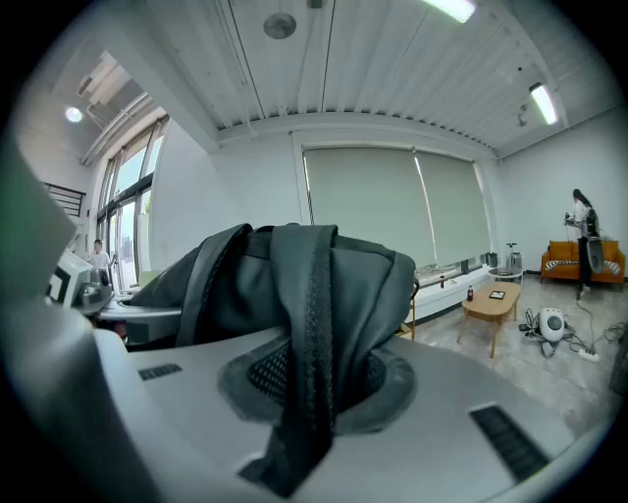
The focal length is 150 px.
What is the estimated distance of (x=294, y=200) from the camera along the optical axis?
1537mm

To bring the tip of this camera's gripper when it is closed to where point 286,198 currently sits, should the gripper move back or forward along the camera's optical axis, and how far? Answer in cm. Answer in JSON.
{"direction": "forward", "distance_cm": 142.6}

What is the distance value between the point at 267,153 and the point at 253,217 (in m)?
0.781

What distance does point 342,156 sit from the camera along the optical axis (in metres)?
1.695

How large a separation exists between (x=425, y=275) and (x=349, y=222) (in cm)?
130.3

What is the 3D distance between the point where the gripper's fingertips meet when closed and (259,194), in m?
1.691

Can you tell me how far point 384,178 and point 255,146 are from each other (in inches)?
65.17

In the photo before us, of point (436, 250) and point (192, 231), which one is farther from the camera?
point (436, 250)

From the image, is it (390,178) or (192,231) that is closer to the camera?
(192,231)

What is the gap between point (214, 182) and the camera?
148.4cm

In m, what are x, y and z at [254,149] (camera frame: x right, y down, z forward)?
(-0.752, -1.213, 1.492)

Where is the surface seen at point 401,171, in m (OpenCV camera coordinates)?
(1.152, -1.092, 1.725)

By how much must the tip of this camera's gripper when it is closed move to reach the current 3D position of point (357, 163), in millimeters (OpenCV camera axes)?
(521, -1176, 1597)

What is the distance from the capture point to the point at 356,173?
170.8 centimetres

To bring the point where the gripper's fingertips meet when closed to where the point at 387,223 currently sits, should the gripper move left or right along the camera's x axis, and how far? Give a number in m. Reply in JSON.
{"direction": "right", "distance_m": 0.875}

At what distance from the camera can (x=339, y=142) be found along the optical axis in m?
1.609

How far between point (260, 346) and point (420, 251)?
220.5 centimetres

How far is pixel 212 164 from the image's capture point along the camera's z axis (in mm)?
1472

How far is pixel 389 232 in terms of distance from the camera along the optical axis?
5.702ft

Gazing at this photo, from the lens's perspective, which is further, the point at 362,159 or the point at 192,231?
the point at 362,159

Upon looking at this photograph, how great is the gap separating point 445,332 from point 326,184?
2.344 meters

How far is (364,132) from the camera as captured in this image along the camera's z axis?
5.091ft

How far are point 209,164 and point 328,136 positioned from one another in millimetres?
1529

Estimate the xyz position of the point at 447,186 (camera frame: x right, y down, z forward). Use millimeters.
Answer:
(2027, -1012, 1751)

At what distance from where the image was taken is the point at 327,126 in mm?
1454
